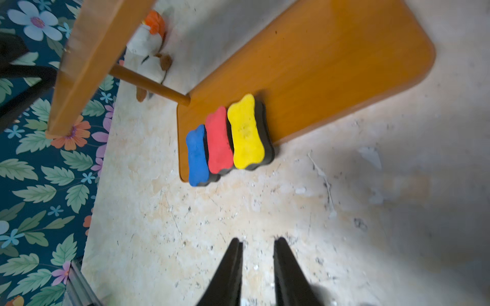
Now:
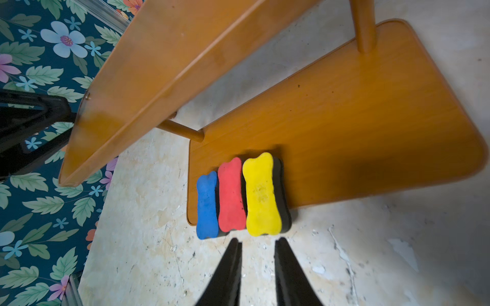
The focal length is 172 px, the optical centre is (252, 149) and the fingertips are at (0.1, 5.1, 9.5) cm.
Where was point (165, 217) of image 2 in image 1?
[159, 184]
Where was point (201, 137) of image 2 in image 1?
[188, 100]
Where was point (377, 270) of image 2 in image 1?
[349, 177]
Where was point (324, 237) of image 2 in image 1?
[304, 162]
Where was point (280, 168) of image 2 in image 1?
[262, 109]
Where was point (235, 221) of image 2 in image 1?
[223, 161]
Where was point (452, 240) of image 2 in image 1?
[408, 136]
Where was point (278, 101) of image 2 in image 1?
[257, 50]
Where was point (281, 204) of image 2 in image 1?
[263, 136]
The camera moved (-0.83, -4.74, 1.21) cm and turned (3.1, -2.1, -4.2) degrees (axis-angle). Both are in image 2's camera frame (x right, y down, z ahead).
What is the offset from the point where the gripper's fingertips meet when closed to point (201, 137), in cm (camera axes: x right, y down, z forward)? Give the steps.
Match in image 1: (188, 100)
Lens distortion: small, but non-square pixels can throw off triangulation
Depth: about 27.1 cm
Right of the camera: about -8.0 cm
Down from the camera: about -1.7 cm
Offset = (right, down, depth) - fingertips = (-8.0, -1.7, 27.1) - (0.1, 5.1, 9.5) = (-8.1, -6.8, 17.6) cm
Between the fingers? no
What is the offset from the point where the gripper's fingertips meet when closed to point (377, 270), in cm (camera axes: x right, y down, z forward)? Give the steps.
Match in image 1: (349, 177)
Lens distortion: small
Without the rotation = (349, 177) rotated by (-3.1, 2.1, 4.2) degrees = (356, 195)
Disparity in y = 195 - 270 = -75 px
Pixels from centre = 195 - 149 = 46 px
Depth = (focal length * move down - pixels from centre * move ahead) / disparity = (172 * (-4.74) - 46 * 1.21) / (-75) = (-815.28 - 55.66) / (-75) = -870.94 / (-75) = 11.6 cm
Right of the camera: about 8.4 cm
Down from the camera: about 7.7 cm
Offset = (right, down, depth) - fingertips = (8.4, 7.7, 11.6) - (0.1, 5.1, 9.5) = (8.3, 2.6, 2.1) cm
Between the fingers? no
